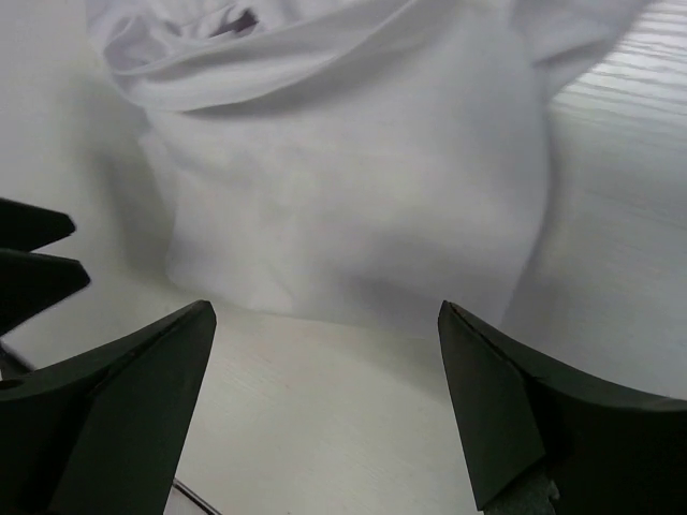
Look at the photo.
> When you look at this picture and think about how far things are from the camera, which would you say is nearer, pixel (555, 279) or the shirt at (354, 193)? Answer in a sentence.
It's pixel (555, 279).
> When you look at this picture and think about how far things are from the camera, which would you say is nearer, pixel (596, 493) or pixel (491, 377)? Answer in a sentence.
It's pixel (596, 493).
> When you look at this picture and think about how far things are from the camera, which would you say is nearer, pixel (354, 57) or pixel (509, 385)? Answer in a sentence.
It's pixel (509, 385).
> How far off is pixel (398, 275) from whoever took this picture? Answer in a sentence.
Pixel (398, 275) sits about 23.2 centimetres away.
